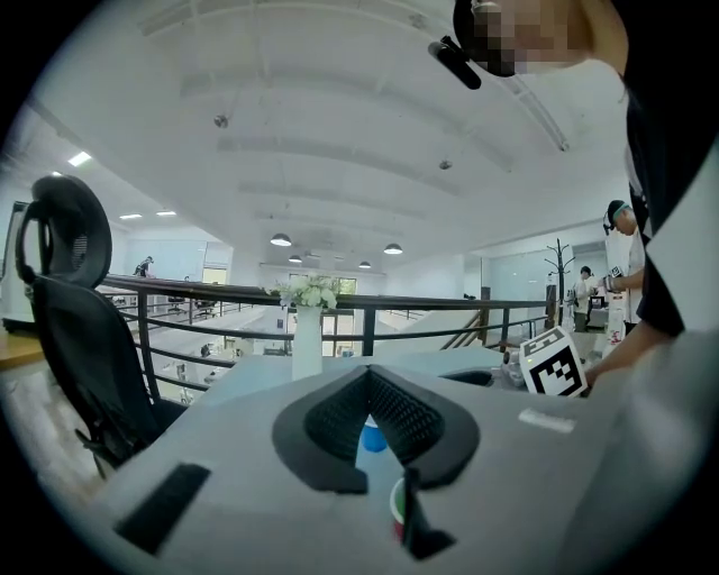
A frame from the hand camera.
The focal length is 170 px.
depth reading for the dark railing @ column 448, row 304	4 ft
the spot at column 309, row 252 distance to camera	20 ft
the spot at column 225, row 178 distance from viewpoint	9 ft
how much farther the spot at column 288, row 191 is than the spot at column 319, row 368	11 ft
